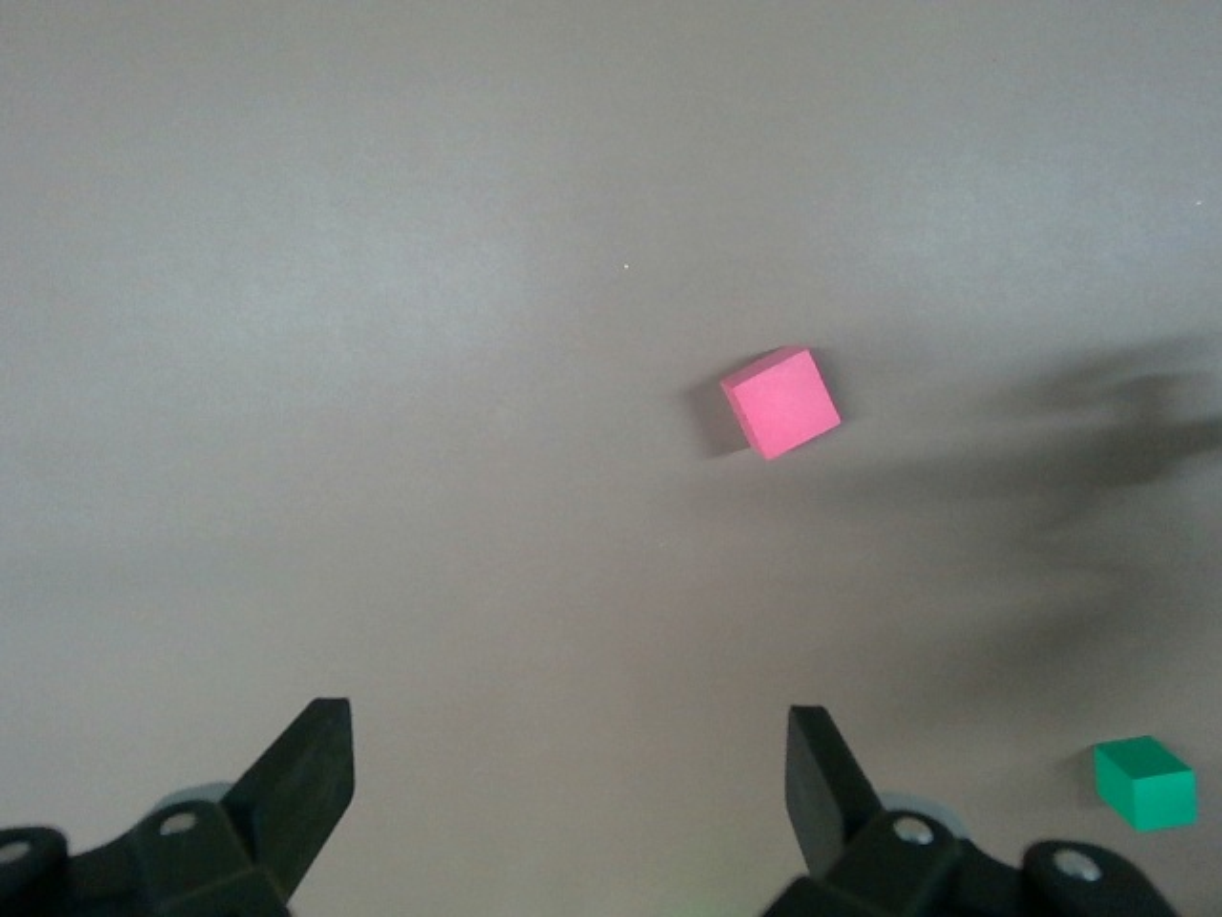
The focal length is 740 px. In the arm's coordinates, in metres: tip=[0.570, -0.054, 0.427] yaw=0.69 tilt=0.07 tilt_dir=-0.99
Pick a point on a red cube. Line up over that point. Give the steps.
Red cube: at (779, 404)
Going straight down, the gripper lands at: (608, 461)
Offset right in the picture ≈ 0.123 m
Offset up in the picture ≈ 0.047 m
Picture right, in the arm's axes = (cos(yaw), sin(yaw)) = (cos(0.69), sin(0.69)) = (0.771, 0.637)
Picture up, in the arm's axes = (-sin(yaw), cos(yaw)) = (-0.637, 0.771)
Move = offset right · picture right + offset up · picture up = 0.123 · (0.771, 0.637) + 0.047 · (-0.637, 0.771) = (0.065, 0.115) m
New position = tip + move = (0.570, -0.054) + (0.065, 0.115) = (0.635, 0.061) m
Distance to move = √(0.065² + 0.115²) = 0.132 m
Already lined up (within 0.02 m)? 0.132 ≥ 0.02, so no
